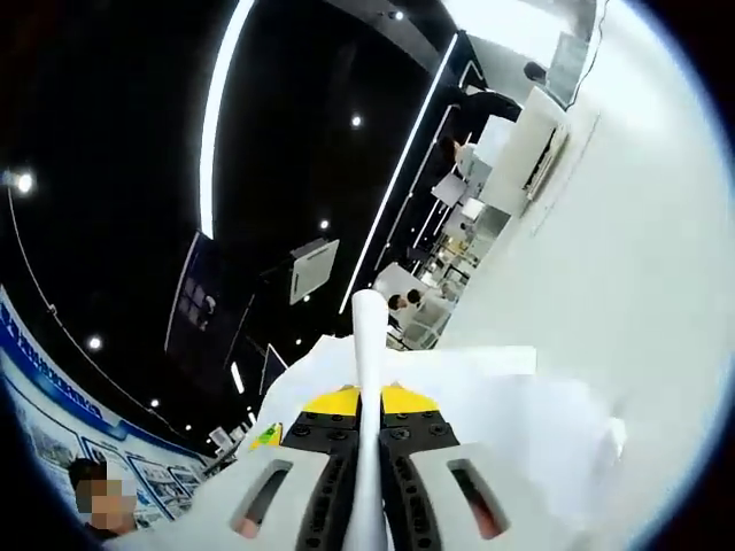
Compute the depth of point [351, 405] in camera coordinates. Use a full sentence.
The range from the camera to point [351, 405] is 91 mm.
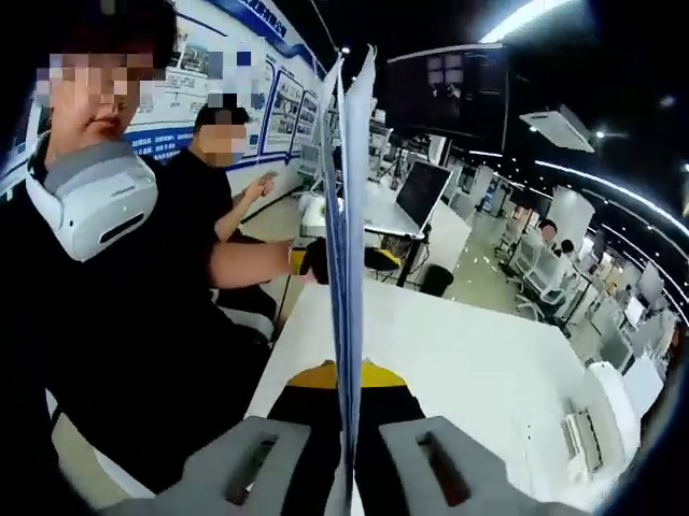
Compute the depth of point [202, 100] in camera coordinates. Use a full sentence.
The range from the camera to point [202, 100] is 1083 mm.
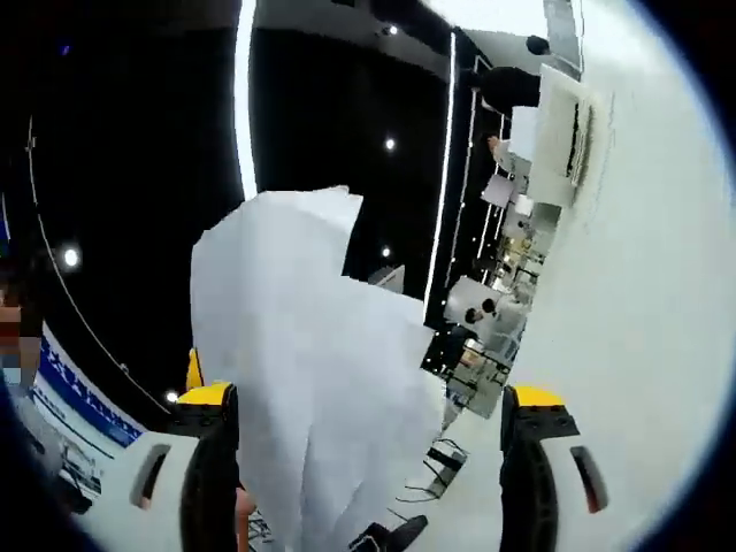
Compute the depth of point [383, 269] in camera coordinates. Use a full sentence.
The range from the camera to point [383, 269] is 3694 mm.
